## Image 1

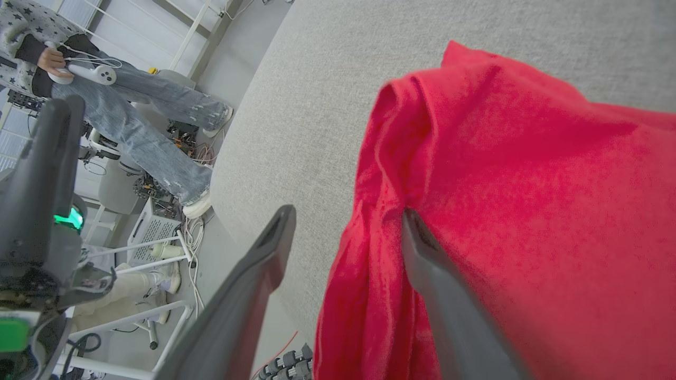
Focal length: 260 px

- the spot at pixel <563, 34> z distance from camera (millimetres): 126
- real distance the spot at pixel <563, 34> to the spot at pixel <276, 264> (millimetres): 176
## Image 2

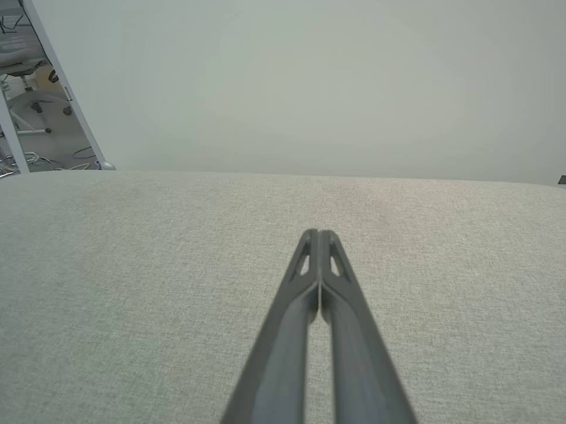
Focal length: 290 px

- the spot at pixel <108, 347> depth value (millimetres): 240
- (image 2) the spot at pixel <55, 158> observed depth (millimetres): 1725
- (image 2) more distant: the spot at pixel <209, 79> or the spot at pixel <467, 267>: spot at pixel <209, 79>
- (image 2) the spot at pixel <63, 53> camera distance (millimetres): 723
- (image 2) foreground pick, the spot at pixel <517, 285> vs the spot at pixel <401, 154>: spot at pixel <517, 285>
